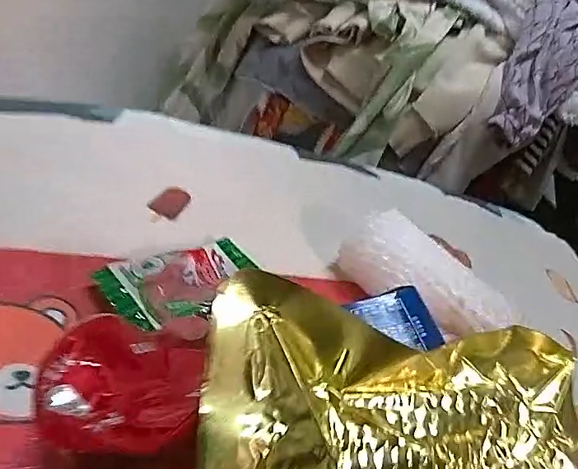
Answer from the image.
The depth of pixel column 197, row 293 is 24 centimetres.
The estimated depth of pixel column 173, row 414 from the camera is 14 centimetres.
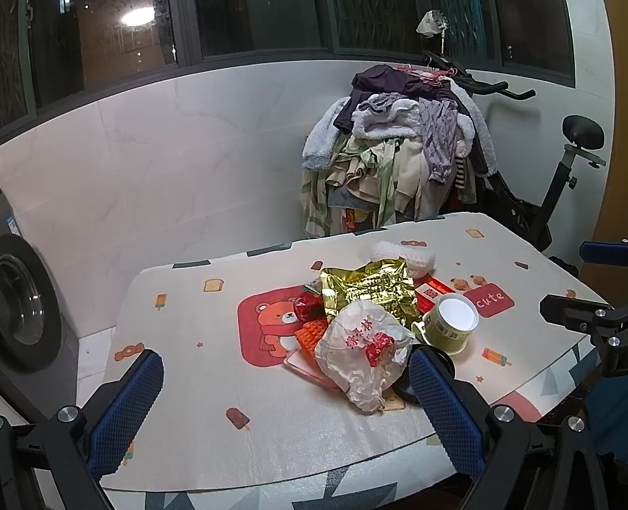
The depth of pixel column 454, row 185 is 105 centimetres.
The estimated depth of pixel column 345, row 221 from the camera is 120 centimetres.
